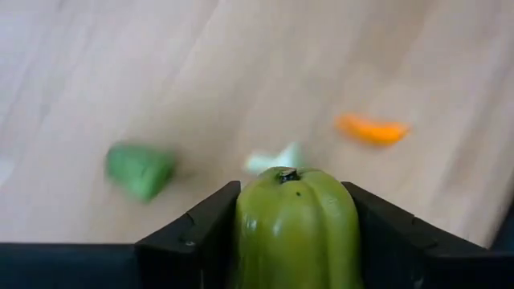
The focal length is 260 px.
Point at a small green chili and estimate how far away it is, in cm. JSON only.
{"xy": [141, 169], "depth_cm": 13.0}
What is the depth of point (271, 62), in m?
0.170
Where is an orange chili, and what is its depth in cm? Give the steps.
Pixel: (372, 128)
Edges: (335, 125), (404, 137)
Size in pixels = √((404 − 335)² + (137 − 125)²) = 70 px
Actual size ≈ 5.3 cm
Distance = focal length × actual size ÷ size in pixels = 260 × 5.3 ÷ 70 = 19.7 cm
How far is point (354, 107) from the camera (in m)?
0.194
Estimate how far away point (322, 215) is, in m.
0.077
